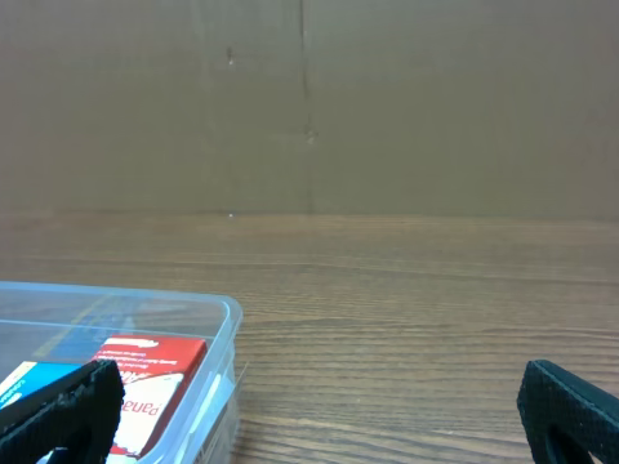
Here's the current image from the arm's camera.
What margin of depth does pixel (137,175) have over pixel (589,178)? 4.1 in
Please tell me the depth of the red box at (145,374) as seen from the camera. 9.9 in
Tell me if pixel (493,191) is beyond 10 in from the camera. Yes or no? yes
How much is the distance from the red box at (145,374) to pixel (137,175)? 18.8 in
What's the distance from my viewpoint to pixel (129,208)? 27.2 in
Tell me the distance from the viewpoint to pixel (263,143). 24.0 in
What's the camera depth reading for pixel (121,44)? 22.6 in
